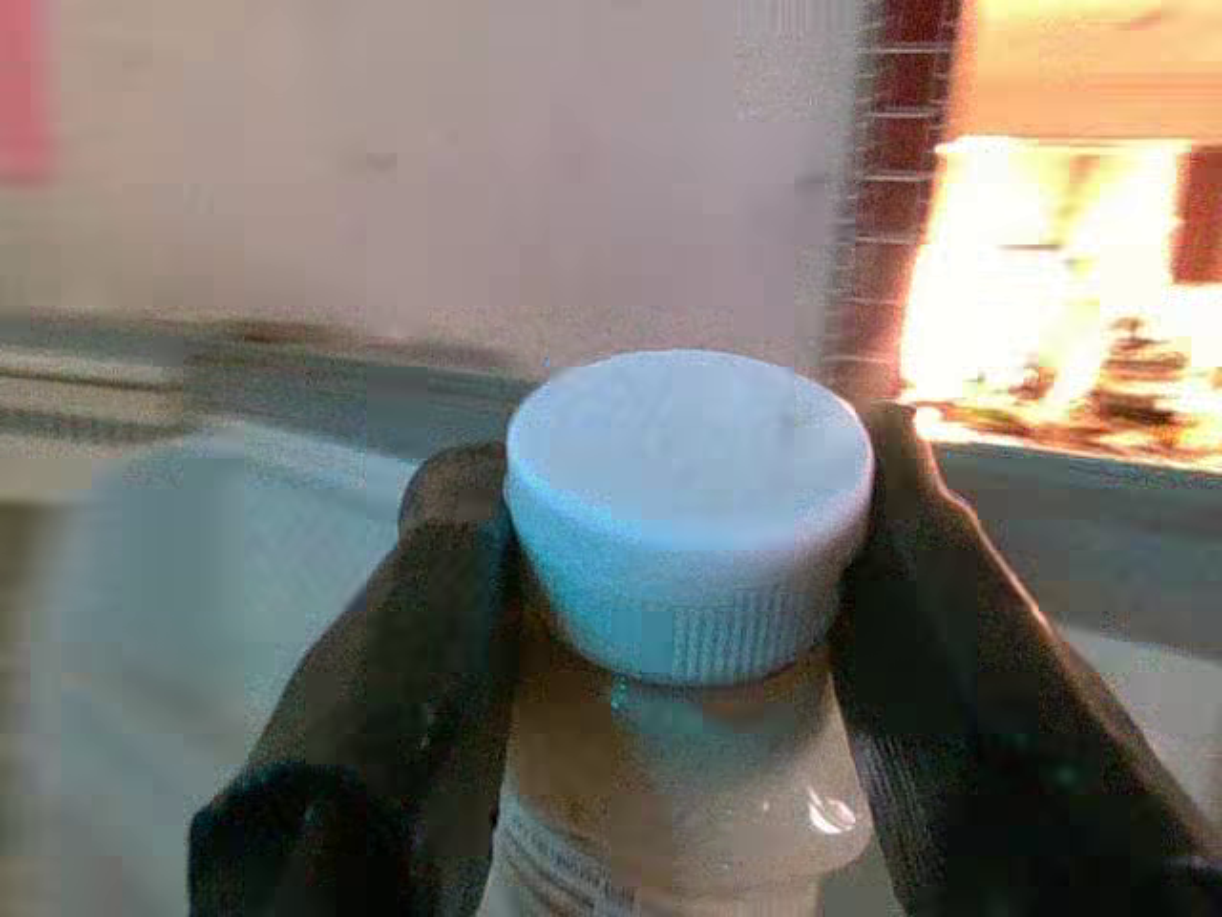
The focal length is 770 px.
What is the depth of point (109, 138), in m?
0.866
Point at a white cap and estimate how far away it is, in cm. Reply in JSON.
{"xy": [686, 501], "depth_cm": 6.8}
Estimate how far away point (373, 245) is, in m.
0.858
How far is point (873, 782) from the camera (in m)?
0.072
